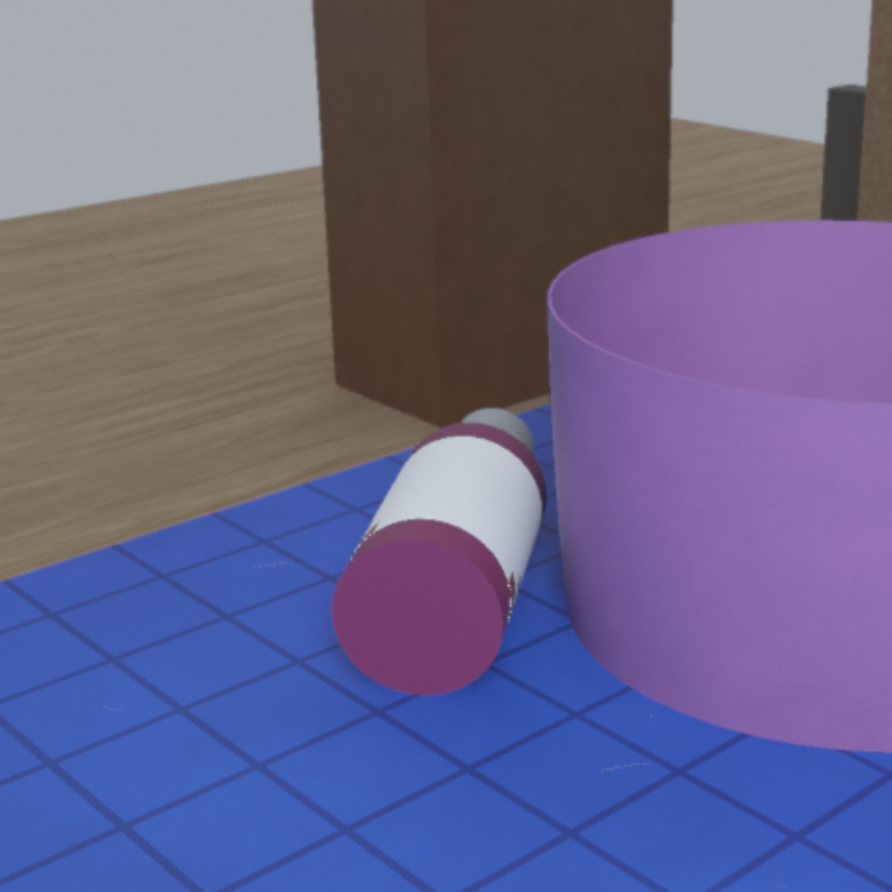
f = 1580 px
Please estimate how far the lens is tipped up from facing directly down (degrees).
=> 68
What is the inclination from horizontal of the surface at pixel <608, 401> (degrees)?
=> 89
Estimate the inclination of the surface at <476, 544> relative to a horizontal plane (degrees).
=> 40
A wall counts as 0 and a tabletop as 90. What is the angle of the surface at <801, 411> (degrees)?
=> 1
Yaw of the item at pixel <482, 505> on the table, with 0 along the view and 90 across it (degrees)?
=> 12
